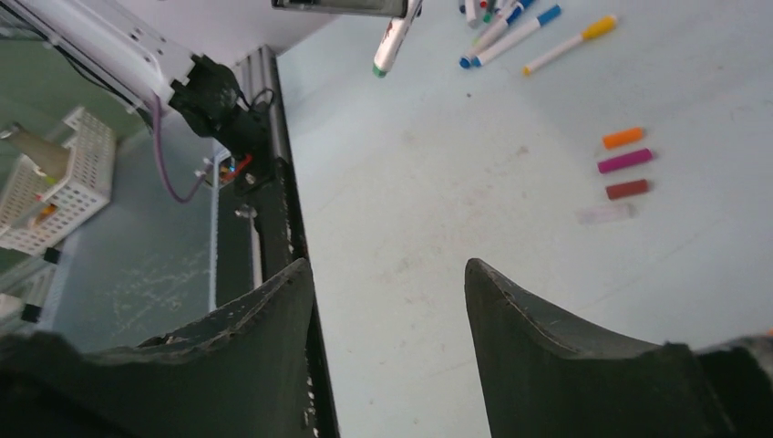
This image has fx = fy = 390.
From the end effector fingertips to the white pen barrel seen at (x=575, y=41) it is 428 millimetres.
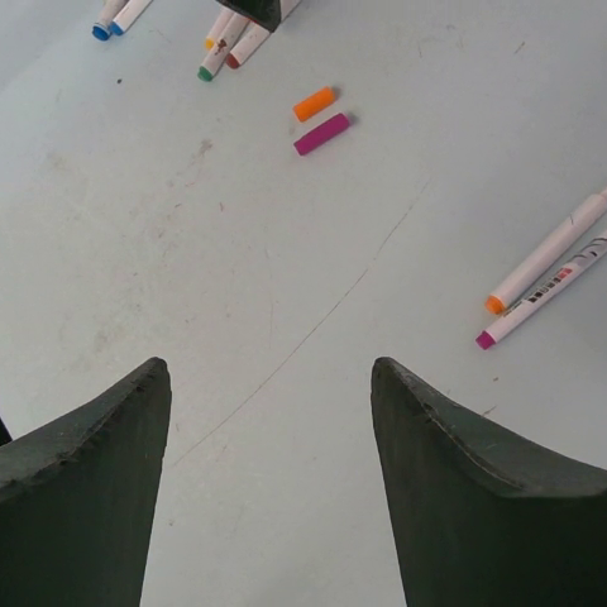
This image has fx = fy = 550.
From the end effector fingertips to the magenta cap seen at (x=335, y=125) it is 282 millimetres.
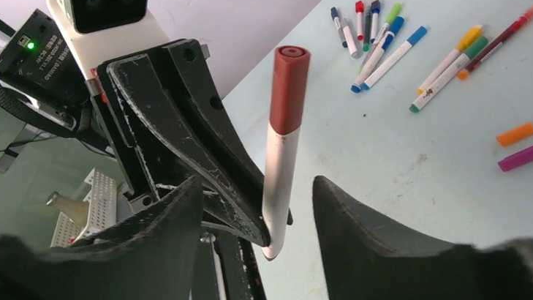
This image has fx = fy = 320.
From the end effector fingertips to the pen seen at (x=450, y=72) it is 360 millimetres.
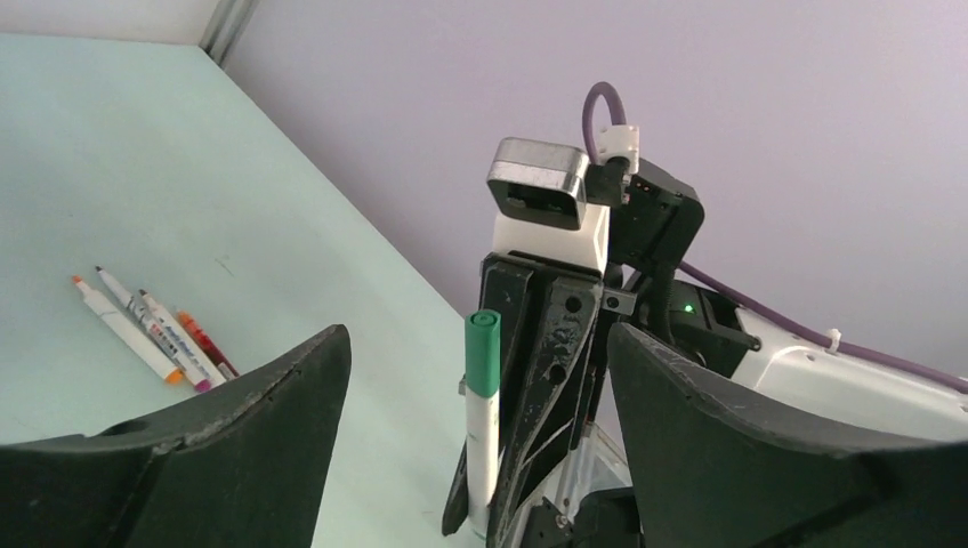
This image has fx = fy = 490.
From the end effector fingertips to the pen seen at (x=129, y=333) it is 356 millimetres.
